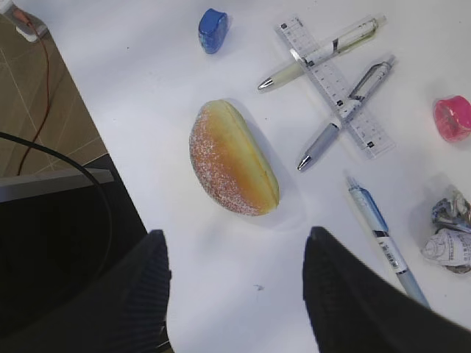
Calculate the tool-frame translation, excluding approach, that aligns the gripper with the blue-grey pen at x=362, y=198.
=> Right by 12.3 centimetres; down by 9.6 centimetres
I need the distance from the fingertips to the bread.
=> Approximately 18.2 centimetres
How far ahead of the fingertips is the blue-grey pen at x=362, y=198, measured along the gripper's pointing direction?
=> Approximately 19.0 centimetres
